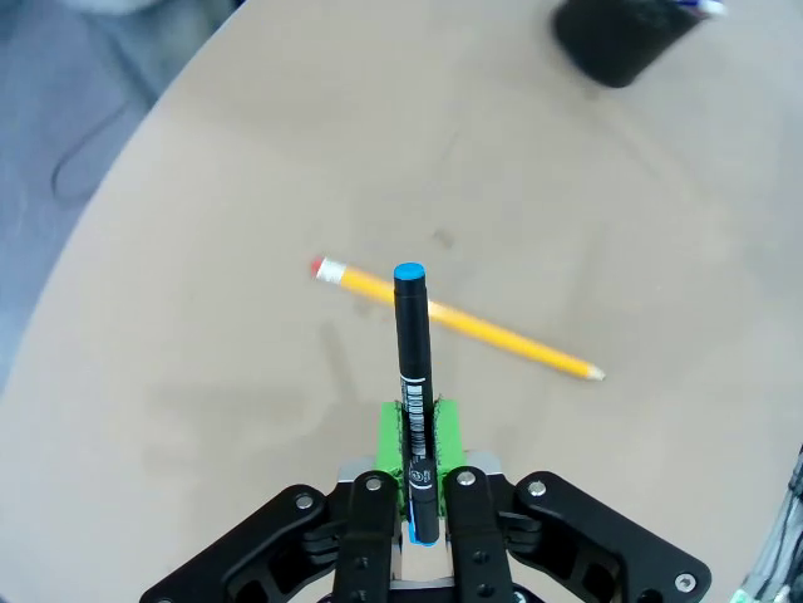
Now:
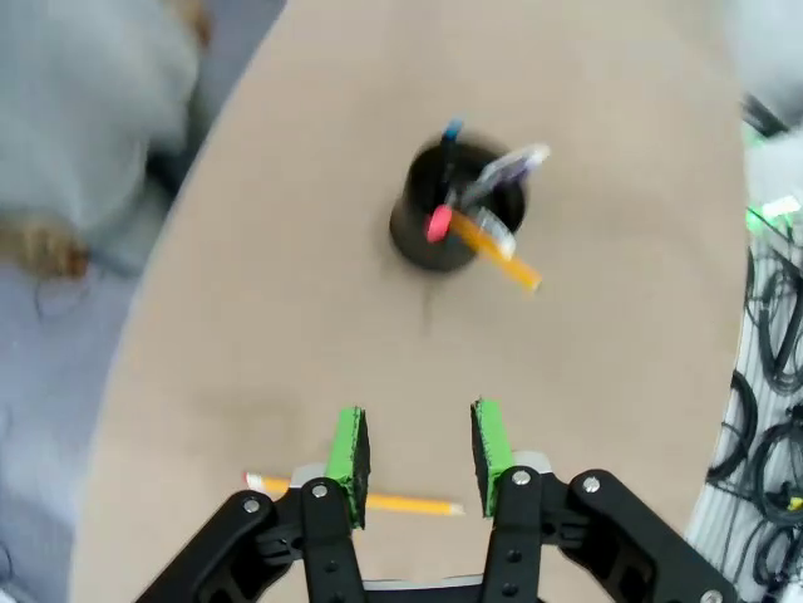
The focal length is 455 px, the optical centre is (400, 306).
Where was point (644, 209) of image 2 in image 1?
[768, 117]
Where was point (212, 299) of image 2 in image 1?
[327, 34]
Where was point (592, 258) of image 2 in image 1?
[730, 136]
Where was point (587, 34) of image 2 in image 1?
out of view
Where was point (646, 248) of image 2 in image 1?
[772, 152]
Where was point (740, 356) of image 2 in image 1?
out of view
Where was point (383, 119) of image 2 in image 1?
out of view
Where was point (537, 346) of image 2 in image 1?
[686, 196]
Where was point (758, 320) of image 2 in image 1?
out of view
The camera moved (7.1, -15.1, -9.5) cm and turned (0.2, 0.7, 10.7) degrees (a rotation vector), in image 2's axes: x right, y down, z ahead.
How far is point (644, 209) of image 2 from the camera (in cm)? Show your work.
Match in image 1: (768, 117)
Lens distortion: too large to triangulate
Depth ≈ 41.8 cm
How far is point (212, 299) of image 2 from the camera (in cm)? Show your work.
Match in image 1: (327, 34)
Lens distortion: too large to triangulate
Depth ≈ 34.2 cm
